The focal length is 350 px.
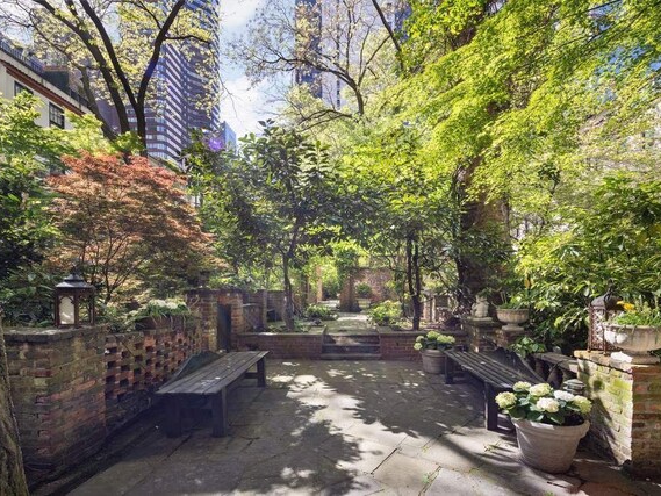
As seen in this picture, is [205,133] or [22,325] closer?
[22,325]

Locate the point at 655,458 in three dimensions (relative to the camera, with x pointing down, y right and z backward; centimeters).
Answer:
(167, 259, -268)

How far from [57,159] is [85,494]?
5951mm

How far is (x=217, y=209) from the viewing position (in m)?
7.35

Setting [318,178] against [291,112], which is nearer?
[318,178]

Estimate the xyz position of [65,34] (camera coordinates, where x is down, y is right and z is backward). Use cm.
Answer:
(-653, -807, -1078)

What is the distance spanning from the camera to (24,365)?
9.29 feet

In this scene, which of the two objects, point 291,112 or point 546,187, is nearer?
point 546,187

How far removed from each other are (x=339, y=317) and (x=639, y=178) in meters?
8.75

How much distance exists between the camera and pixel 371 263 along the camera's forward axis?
45.2 ft

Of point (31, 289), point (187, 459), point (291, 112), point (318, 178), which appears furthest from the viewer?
point (291, 112)

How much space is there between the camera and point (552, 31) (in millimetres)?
4037

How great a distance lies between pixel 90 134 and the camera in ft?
25.1

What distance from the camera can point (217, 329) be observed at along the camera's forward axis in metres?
6.72

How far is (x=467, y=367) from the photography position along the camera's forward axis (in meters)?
4.11

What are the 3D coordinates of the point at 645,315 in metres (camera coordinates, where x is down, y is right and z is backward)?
(0.54, 2.53, -2.71)

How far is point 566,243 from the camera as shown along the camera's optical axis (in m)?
3.94

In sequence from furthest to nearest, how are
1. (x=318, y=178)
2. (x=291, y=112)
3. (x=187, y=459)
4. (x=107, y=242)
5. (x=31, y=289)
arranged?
(x=291, y=112) > (x=318, y=178) > (x=107, y=242) > (x=31, y=289) > (x=187, y=459)

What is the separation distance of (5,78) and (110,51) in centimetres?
1157

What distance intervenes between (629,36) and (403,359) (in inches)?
227

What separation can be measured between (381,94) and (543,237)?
604 cm

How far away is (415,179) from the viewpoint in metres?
7.30

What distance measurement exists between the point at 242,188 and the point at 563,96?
204 inches
